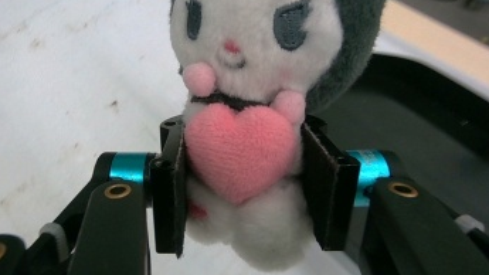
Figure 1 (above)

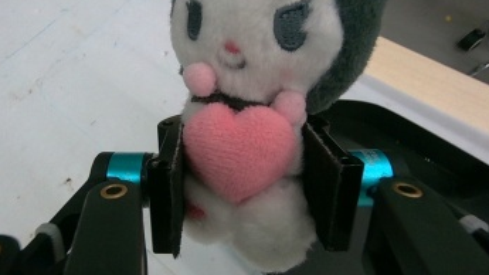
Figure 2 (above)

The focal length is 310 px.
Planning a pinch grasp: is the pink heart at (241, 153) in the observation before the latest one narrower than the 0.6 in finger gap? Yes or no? no
